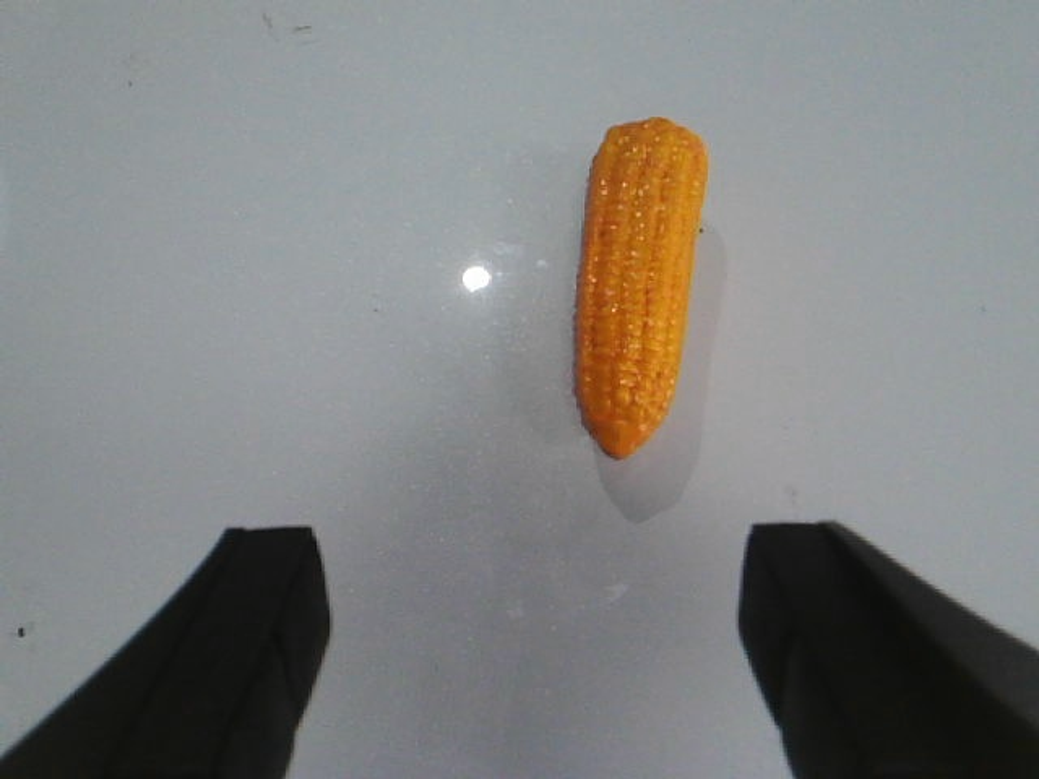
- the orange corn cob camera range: 29.6 cm
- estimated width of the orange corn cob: 4.0 cm
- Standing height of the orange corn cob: 4.3 cm
